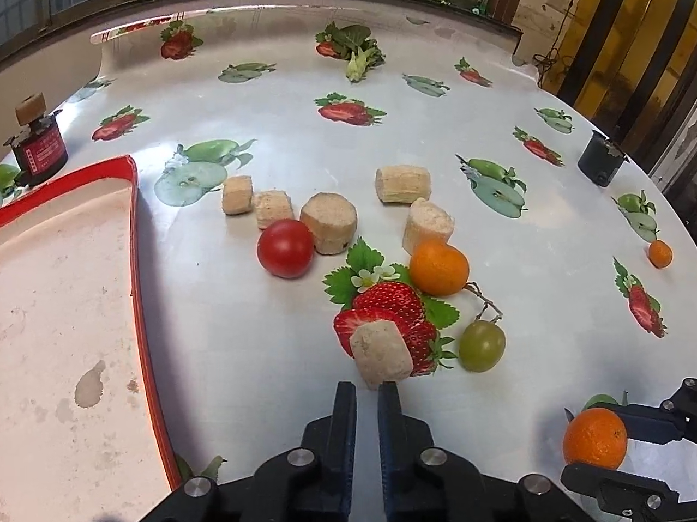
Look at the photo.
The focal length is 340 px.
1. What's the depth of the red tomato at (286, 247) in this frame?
17.6 cm
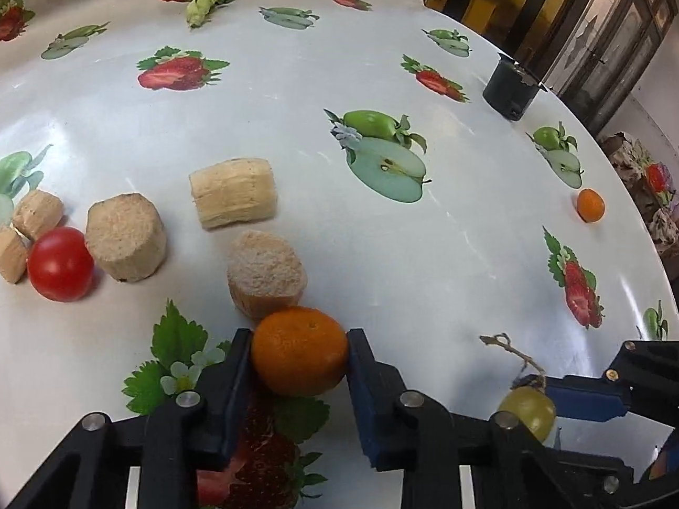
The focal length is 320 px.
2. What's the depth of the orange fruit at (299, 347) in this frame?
10.1 cm
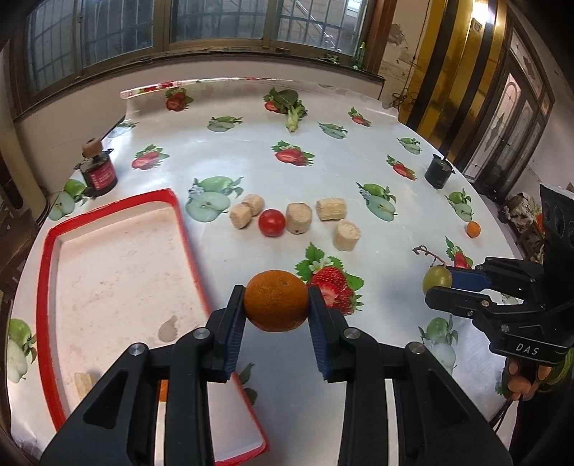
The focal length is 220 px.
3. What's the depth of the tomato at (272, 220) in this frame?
25.1 cm
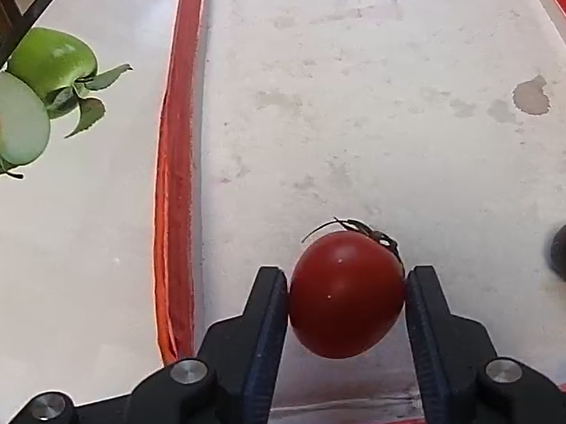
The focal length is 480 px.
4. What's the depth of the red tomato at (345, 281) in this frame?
11.6 cm
